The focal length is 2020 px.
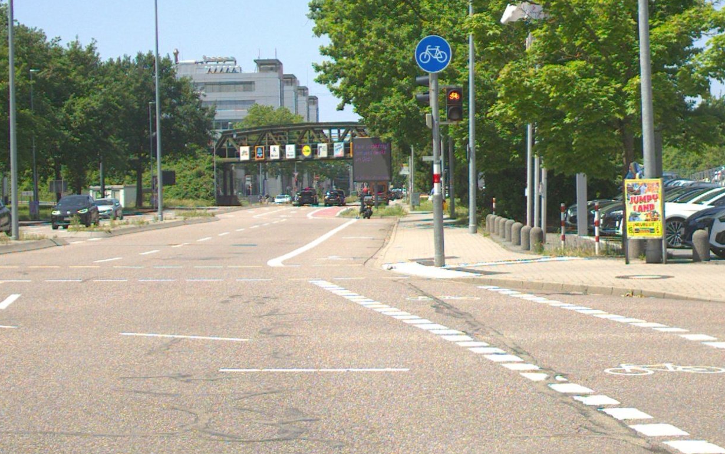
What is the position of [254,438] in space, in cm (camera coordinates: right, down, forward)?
(-61, 118, 1142)

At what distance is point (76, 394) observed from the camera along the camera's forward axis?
1365 centimetres

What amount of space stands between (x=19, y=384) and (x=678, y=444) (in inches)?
207

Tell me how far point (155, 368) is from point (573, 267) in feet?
49.3

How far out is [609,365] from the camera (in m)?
15.1

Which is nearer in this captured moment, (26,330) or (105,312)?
(26,330)

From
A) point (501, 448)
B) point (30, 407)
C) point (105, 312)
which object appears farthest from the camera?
point (105, 312)

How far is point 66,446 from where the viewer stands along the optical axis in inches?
439

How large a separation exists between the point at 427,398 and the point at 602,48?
70.1ft

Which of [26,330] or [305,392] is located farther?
[26,330]

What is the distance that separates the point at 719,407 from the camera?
12.6 meters

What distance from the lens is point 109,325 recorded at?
65.9 feet

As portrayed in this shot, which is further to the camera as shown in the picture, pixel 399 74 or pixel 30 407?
pixel 399 74

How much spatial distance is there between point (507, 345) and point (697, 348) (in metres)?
1.60

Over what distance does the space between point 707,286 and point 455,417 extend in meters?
13.2

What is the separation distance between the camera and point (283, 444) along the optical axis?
11080 millimetres

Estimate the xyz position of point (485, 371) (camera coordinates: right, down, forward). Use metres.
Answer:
(0.92, 1.06, 15.06)

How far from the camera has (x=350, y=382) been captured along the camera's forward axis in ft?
46.7

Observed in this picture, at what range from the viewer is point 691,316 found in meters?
20.4

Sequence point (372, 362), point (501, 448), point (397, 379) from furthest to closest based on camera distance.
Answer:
point (372, 362) > point (397, 379) > point (501, 448)

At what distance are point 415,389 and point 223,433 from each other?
2.51 m

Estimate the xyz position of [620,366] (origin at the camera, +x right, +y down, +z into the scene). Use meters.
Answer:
(1.93, 1.04, 15.08)

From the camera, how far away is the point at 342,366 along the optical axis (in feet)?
50.3
